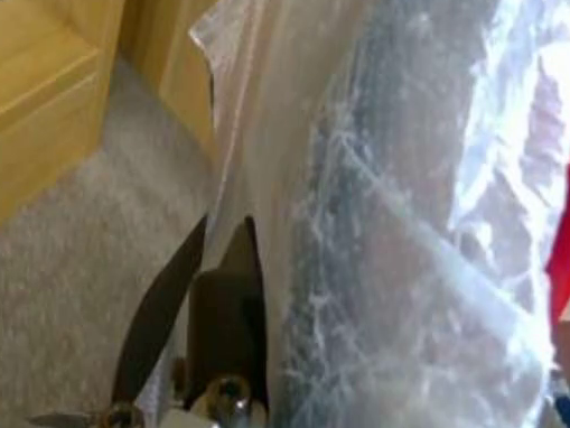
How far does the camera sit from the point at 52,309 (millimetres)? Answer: About 380 millimetres.
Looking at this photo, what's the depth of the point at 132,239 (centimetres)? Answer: About 44.5 centimetres.
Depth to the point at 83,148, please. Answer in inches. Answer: About 17.7 inches.
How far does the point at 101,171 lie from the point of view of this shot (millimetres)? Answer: About 461 millimetres.
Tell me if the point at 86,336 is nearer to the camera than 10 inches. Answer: No.
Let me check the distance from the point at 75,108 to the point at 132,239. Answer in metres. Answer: About 0.091 metres.
